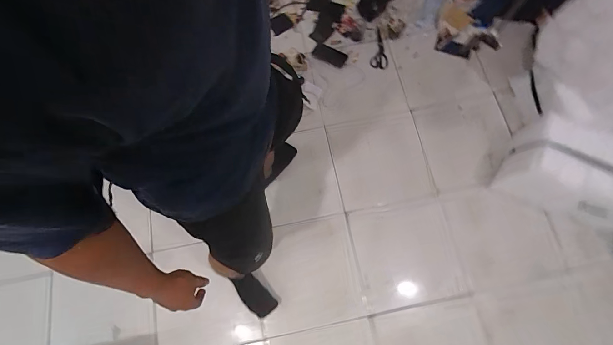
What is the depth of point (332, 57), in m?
1.450
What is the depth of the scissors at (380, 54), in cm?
147.6
